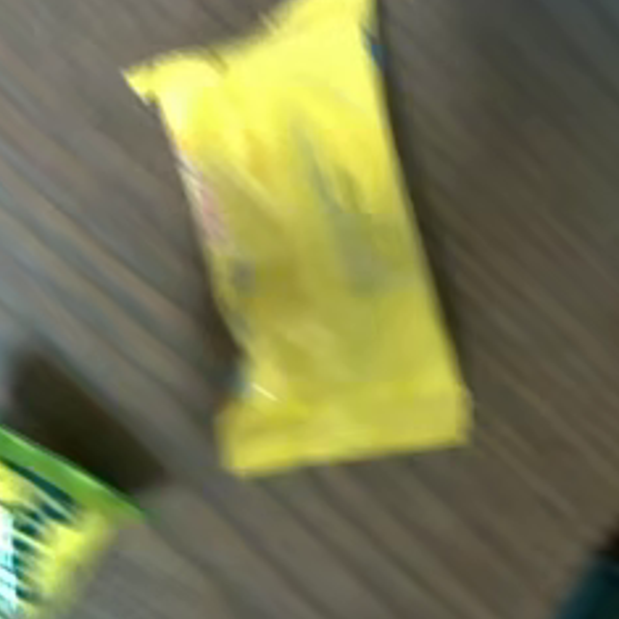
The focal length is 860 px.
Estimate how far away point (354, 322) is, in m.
0.202
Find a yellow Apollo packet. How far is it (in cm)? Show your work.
Location: (269, 98)
Opposite edges: (250, 37), (349, 458)
Span in pixels = √((349 − 250)² + (458 − 37)²) = 432 px
True span ≈ 10.5 cm
Distance = focal length × true span / span in pixels = 860 × 10.5 / 432 = 20.9 cm
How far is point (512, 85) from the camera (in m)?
0.238
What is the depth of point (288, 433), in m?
0.212
